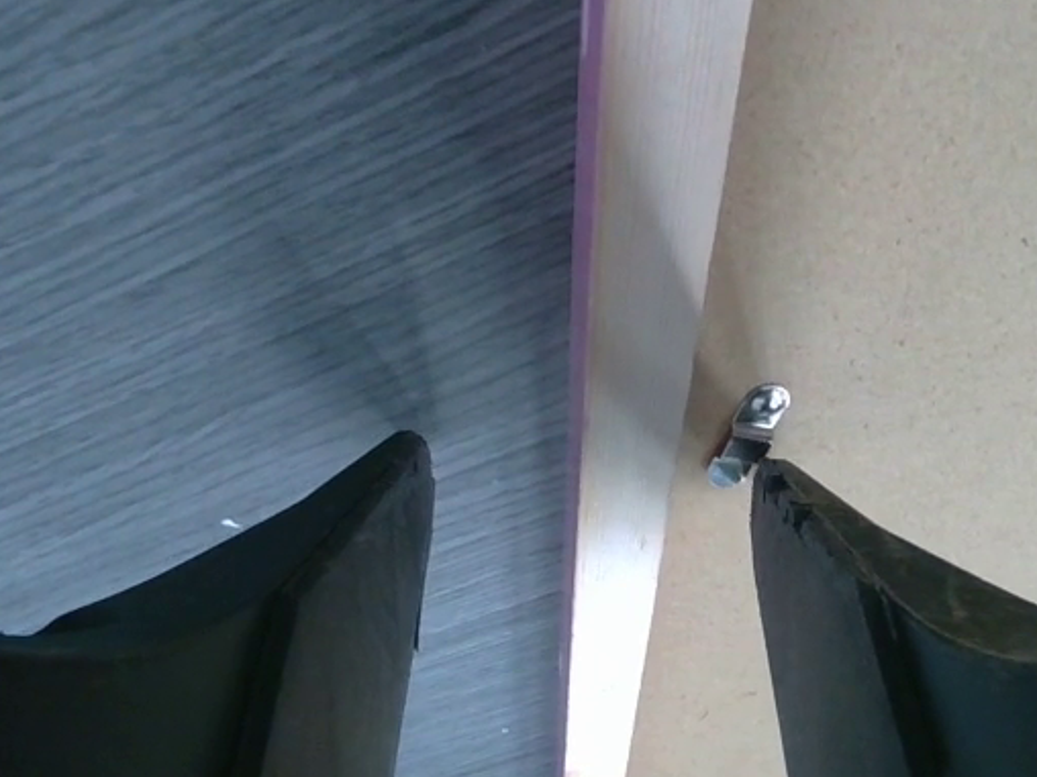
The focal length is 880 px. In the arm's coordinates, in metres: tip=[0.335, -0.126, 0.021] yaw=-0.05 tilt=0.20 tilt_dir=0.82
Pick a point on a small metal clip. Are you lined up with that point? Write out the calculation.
Small metal clip: at (758, 415)
Going straight down, the gripper lands at: (590, 466)
Gap right in the image ≈ 0.030 m
Gap up in the image ≈ 0.001 m
Image right, in the arm's axes = (cos(yaw), sin(yaw)) = (cos(-0.05), sin(-0.05)) = (0.999, -0.050)
Image up, in the arm's axes = (-sin(yaw), cos(yaw)) = (0.050, 0.999)
Move = gap right * image right + gap up * image up = 0.030 * (0.999, -0.050) + 0.001 * (0.050, 0.999) = (0.030, -0.001) m
New position = tip + move = (0.335, -0.126) + (0.030, -0.001) = (0.365, -0.127) m
Length of the move = sqrt(0.030^2 + (-0.001)^2) = 0.030 m
Lined up (within 0.02 m)? 0.030 >= 0.02, so no
